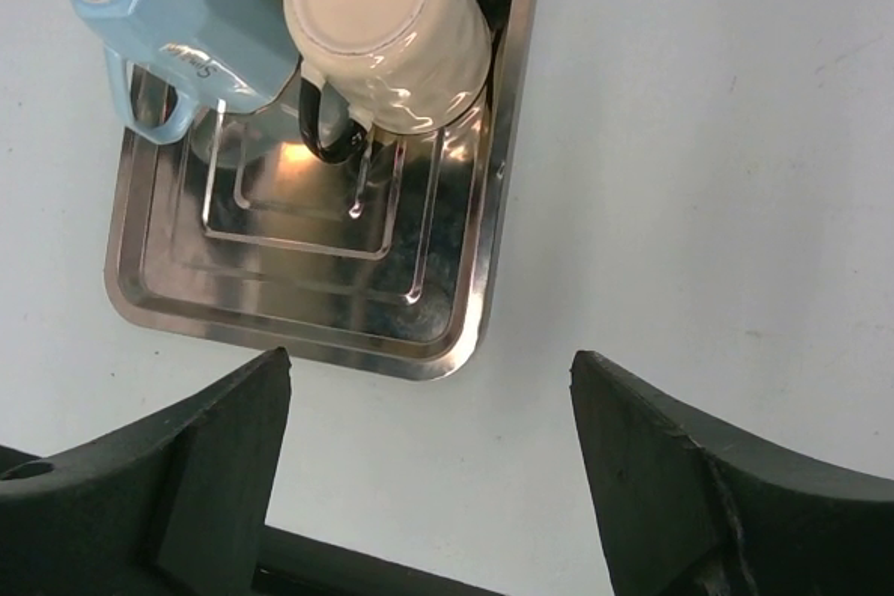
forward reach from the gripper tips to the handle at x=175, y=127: 231 mm.
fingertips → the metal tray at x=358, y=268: 209 mm.
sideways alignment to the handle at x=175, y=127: Left: 161 mm.
